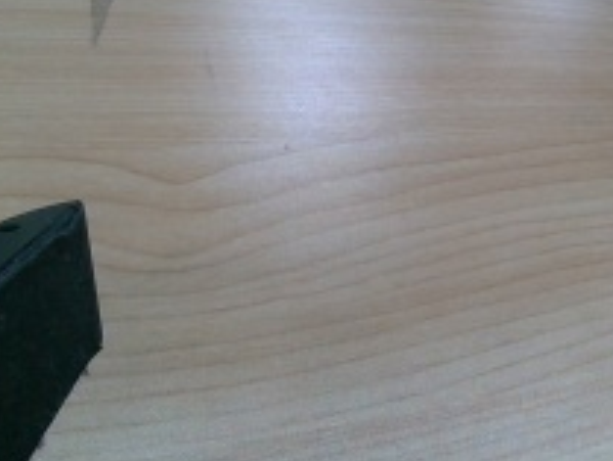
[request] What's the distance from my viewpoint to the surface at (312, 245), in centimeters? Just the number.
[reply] 15.9
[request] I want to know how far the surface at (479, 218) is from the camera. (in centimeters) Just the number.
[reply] 17.4
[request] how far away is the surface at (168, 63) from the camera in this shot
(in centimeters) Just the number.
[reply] 20.4
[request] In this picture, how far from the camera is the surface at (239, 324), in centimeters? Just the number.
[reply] 14.1
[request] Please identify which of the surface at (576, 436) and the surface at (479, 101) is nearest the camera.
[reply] surface at (576, 436)
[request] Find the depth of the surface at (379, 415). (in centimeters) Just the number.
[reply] 13.1
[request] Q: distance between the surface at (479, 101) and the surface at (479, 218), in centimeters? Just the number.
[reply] 5.7
